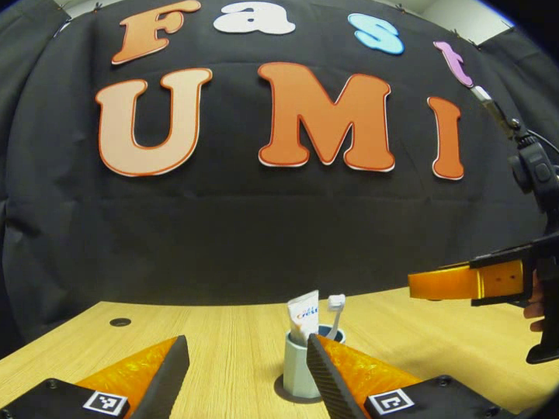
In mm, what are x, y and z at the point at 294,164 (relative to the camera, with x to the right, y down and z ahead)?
(38, -123, 587)

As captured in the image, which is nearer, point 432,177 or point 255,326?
point 255,326

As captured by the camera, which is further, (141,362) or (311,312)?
(311,312)

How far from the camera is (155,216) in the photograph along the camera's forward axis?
1.813 ft

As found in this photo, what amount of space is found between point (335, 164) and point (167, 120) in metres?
0.44

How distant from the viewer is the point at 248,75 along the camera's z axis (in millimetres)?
550

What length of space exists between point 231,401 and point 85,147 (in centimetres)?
75.0

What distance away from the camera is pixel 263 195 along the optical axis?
58.7cm

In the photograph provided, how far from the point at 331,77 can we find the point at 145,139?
0.53 meters

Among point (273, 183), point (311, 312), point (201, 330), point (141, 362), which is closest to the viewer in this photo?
point (141, 362)

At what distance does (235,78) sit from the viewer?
0.55 meters

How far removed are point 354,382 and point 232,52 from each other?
756 millimetres

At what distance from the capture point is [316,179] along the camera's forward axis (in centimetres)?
60.4

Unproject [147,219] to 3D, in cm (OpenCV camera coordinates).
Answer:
(-32.7, 2.5, 55.0)

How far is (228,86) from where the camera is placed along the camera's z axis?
54.6 centimetres

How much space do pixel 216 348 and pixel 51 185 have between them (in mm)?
669

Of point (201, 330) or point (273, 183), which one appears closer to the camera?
point (201, 330)

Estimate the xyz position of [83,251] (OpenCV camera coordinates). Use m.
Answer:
(-0.553, 0.126, 0.526)

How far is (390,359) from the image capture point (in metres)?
0.35

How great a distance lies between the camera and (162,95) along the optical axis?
20.62 inches

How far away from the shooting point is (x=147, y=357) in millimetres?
88

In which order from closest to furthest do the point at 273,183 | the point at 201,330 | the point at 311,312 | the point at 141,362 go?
the point at 141,362 < the point at 311,312 < the point at 201,330 < the point at 273,183

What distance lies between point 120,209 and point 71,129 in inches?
13.21
